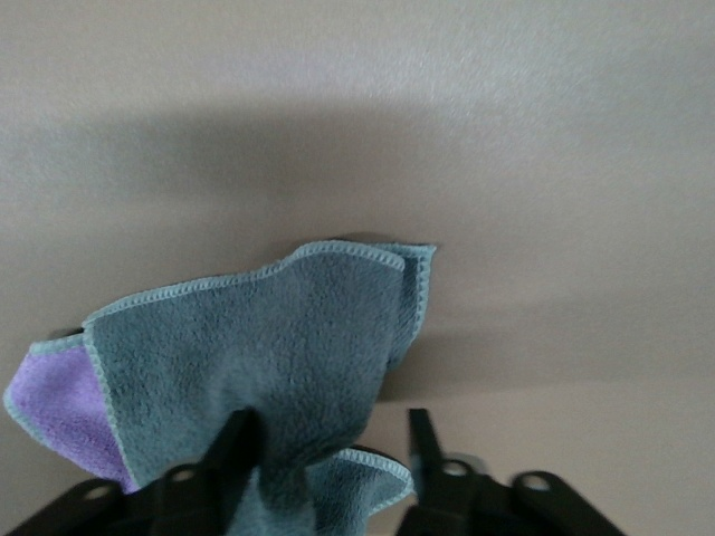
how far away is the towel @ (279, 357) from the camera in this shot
155 mm
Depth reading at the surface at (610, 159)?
156 mm
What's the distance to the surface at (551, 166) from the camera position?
157 mm
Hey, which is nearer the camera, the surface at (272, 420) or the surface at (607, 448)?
The surface at (272, 420)
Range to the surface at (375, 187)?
161 mm
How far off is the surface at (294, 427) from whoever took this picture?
148 mm
